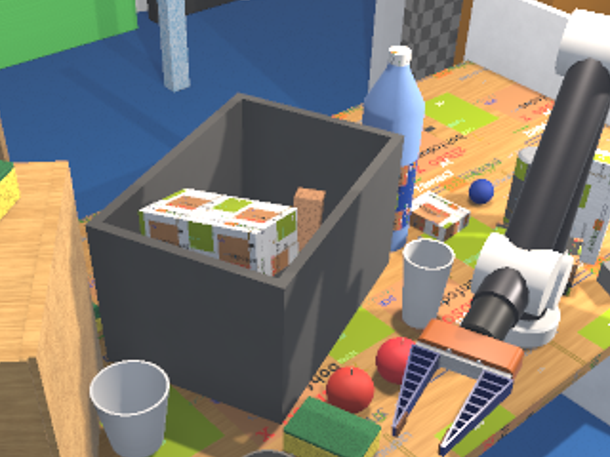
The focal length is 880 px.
From the viewpoint of this photo, the sponge at x=332, y=438 is 40.2 inches away.
Going straight from the sponge at x=332, y=438 to the surface at x=113, y=301 covers 12.8 inches.
Checking the surface at x=0, y=456 against the surface at x=262, y=452, the one with less depth is the surface at x=0, y=456.
In this image, the depth of the surface at x=113, y=301 is roughly 43.4 inches.
The distance separating the surface at x=0, y=456 and the surface at x=143, y=328 is roughly 13.5 inches.
The estimated depth of the surface at x=143, y=328 from the camera is 43.5 inches.
Between the surface at x=262, y=452 and the surface at x=84, y=181, the distance is 76.6 inches.
Looking at the surface at x=420, y=204 and the surface at x=565, y=170, what sits nearer the lens is the surface at x=565, y=170.
